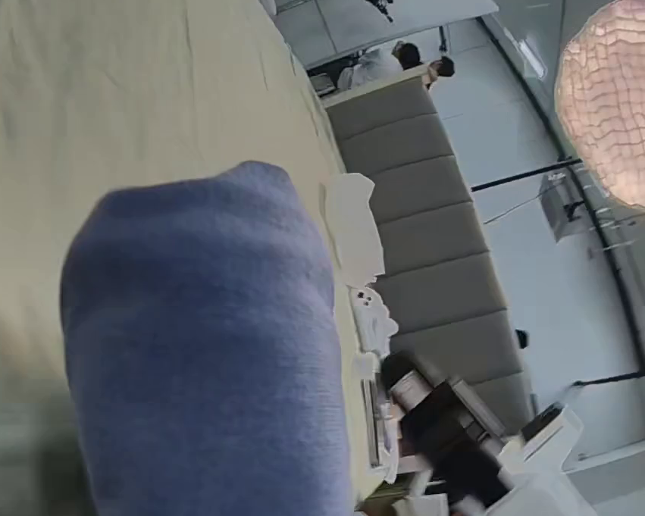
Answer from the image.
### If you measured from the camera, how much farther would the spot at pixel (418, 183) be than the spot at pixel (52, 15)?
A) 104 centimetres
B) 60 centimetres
A)

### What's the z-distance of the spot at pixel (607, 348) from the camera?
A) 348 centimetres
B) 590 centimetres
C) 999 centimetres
B)

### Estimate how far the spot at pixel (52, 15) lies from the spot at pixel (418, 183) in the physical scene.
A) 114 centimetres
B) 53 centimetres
A)

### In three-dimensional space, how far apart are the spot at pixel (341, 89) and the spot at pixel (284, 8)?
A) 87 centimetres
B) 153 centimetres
A)

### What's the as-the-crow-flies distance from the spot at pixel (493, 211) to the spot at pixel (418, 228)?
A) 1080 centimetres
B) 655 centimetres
B)

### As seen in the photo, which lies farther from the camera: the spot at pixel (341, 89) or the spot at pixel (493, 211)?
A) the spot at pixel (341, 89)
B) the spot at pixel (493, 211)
B)

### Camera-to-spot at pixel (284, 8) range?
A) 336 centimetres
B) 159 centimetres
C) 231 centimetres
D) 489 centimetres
A)

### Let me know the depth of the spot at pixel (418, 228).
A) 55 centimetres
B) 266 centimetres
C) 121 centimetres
C)

